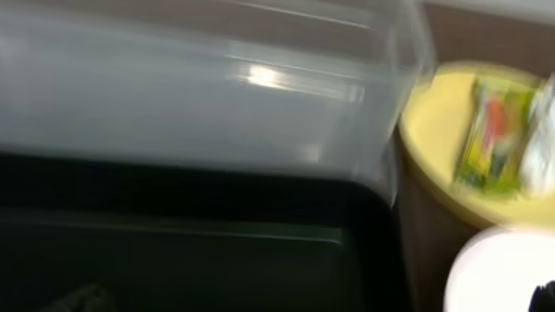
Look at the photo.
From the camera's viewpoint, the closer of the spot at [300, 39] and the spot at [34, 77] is the spot at [34, 77].
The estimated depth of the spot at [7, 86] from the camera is 274 mm.
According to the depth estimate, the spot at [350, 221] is 275 mm from the camera.
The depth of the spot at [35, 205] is 267 mm.
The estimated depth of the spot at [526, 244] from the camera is 247 mm.
